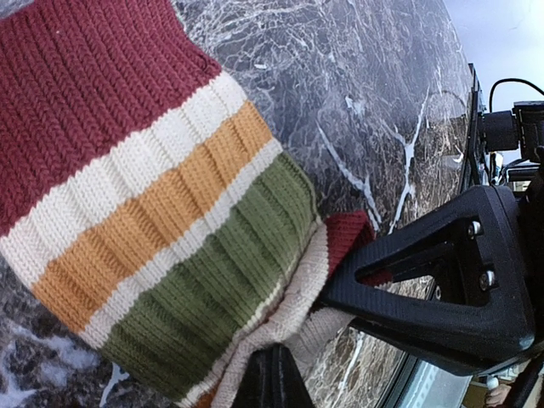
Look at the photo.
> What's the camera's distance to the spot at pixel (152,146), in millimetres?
The estimated depth of the spot at pixel (152,146) from the camera is 66 mm.
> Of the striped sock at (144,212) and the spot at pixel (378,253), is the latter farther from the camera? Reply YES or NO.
YES
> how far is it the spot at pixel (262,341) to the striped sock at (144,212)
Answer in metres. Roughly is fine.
The actual distance between the spot at pixel (262,341) and the striped sock at (144,212) is close to 0.05 m.
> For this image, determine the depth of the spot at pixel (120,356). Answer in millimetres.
Seen from the camera, the spot at pixel (120,356) lies at a depth of 64 mm.
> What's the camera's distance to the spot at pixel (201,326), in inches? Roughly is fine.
Seen from the camera, the spot at pixel (201,326) lies at a depth of 3 in.
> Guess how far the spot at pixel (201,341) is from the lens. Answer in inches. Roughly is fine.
The spot at pixel (201,341) has a depth from the camera of 3 in.
